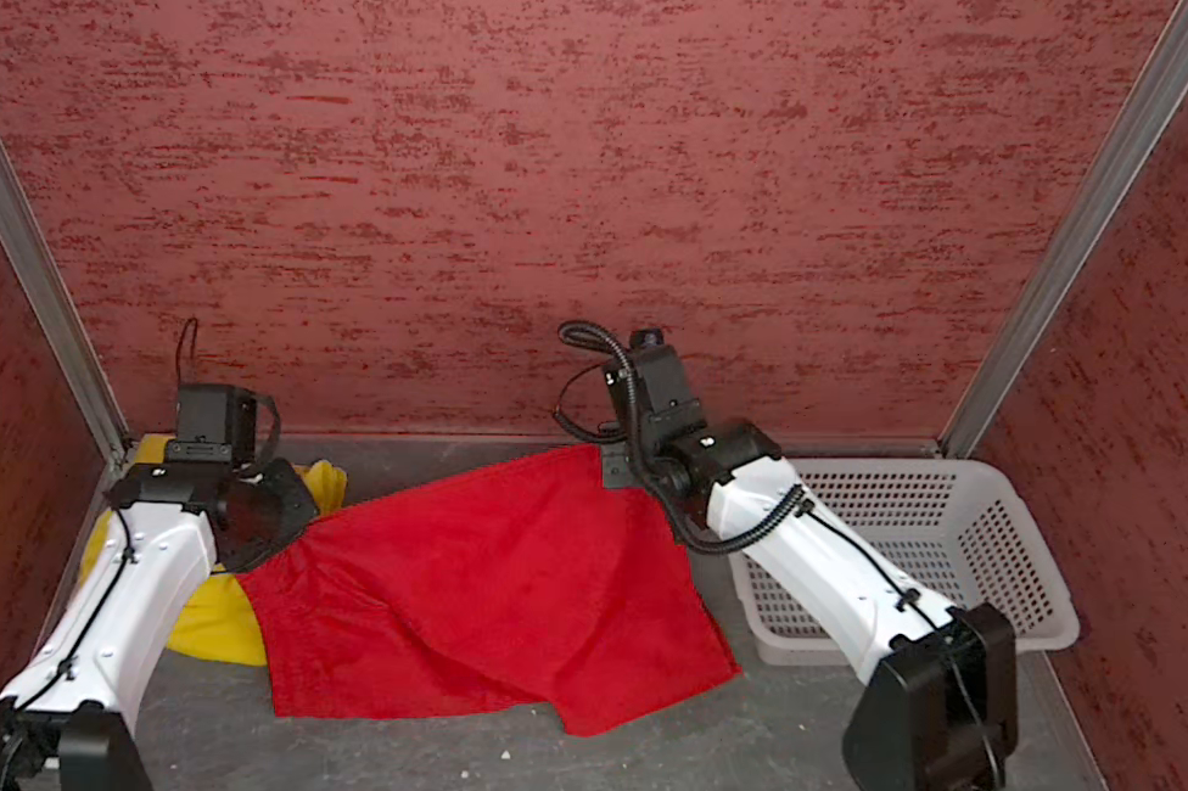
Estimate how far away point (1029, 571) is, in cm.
99.8
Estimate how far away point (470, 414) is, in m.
1.241
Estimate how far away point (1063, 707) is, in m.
1.044
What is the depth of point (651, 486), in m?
0.676
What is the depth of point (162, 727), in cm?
96.1
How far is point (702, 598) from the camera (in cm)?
102.8
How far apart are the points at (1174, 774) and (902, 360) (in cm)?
57.0
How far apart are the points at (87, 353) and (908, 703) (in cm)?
105.3
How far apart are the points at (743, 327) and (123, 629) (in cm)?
86.1
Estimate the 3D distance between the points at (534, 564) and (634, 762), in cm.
23.8
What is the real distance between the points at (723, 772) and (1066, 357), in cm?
65.4
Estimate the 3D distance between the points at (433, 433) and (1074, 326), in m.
0.815
